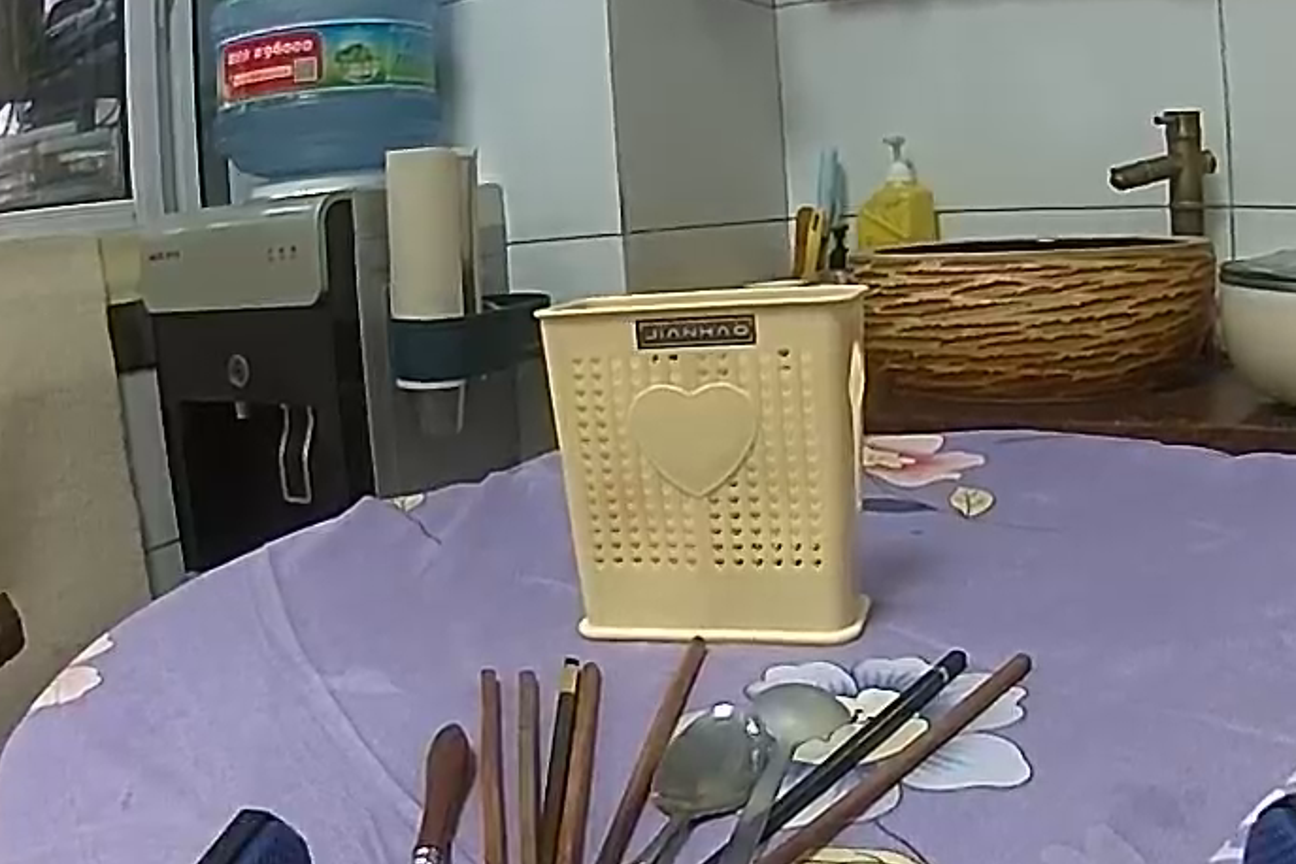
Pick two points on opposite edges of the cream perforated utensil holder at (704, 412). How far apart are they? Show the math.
Physical size ≈ 13.3 cm
Edges: (564, 466), (857, 462)
Size in pixels = √((857 − 564)² + (466 − 462)²) = 293 px
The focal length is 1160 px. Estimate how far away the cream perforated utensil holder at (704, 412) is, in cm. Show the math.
Distance = focal length × physical size ÷ size in pixels = 1160 × 13.3 ÷ 293 = 52.7 cm
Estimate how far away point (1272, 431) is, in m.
0.908
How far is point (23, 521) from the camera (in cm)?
105.0
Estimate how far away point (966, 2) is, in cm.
139.0
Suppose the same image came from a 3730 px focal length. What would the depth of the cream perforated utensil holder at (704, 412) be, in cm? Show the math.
Distance = focal length × physical size ÷ size in pixels = 3730 × 13.3 ÷ 293 = 169.3 cm
